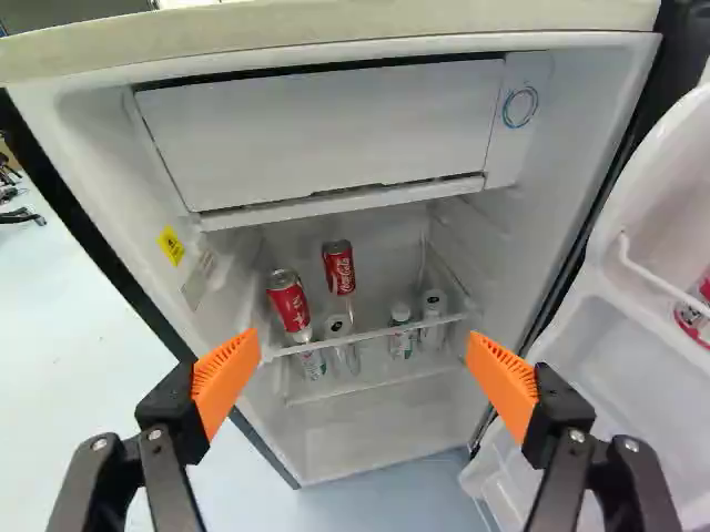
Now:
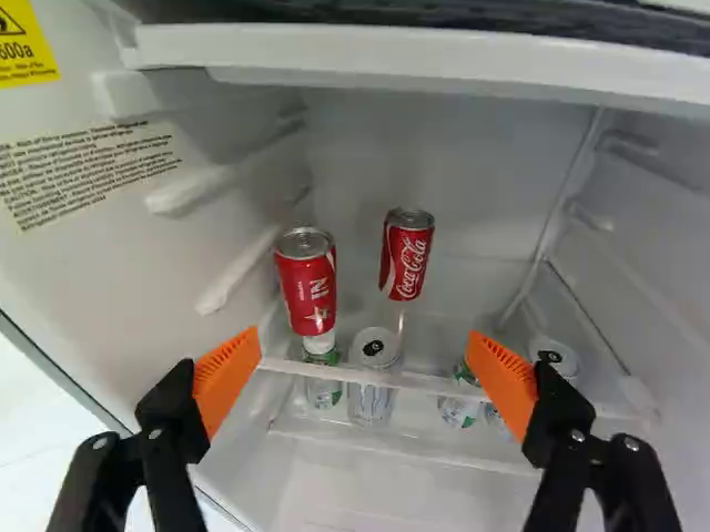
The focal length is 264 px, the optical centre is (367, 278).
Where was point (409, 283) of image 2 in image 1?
[346, 282]
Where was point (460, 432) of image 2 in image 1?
[404, 362]
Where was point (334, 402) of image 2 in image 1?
[323, 372]
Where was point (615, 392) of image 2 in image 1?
[463, 307]
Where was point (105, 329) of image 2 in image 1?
[218, 345]
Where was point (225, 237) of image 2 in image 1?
[238, 289]
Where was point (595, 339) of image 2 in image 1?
[454, 283]
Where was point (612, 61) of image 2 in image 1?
[382, 198]
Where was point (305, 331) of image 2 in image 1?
[293, 329]
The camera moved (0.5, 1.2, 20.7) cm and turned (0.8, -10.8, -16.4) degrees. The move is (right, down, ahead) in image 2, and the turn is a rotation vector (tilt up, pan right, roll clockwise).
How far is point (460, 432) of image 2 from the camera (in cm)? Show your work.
Same point in image 1: (404, 362)
Lens distortion: small
Without the rotation = (404, 362) rotated by (-0.8, 10.8, 16.4) degrees = (429, 384)
Disparity in y = 384 - 432 = -48 px
Pixels from centre = 384 - 278 = 106 px
Depth = (focal length × move down - pixels from centre × move ahead) / disparity = (264 × 1.2 - 106 × 20.7) / (-48) = (316.8 - 2194.2) / (-48) = -1877.4 / (-48) = 39.1 cm
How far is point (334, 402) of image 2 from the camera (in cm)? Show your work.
Same point in image 1: (323, 372)
Lens distortion: small
Without the rotation = (323, 372) rotated by (-0.8, 10.8, 16.4) degrees = (348, 365)
Disparity in y = 365 - 402 = -37 px
Pixels from centre = 365 - 278 = 87 px
Depth = (focal length × move down - pixels from centre × move ahead) / disparity = (264 × 1.2 - 87 × 20.7) / (-37) = (316.8 - 1800.9) / (-37) = -1484.1 / (-37) = 40.1 cm
